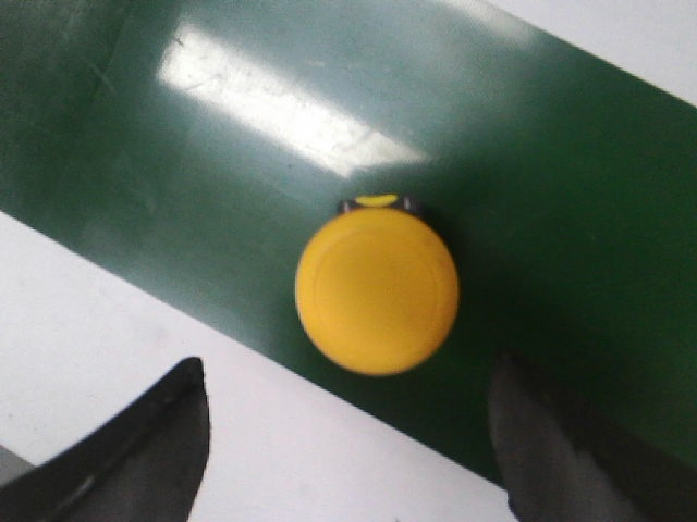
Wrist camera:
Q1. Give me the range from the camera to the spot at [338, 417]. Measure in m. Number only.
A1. 0.278

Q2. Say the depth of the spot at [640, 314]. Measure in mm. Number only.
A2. 188

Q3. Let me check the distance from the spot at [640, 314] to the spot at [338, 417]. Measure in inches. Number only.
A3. 6.0

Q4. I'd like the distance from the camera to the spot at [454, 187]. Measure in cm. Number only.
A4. 18.9

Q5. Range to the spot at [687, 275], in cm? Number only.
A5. 18.5

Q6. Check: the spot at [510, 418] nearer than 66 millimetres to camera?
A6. Nope.

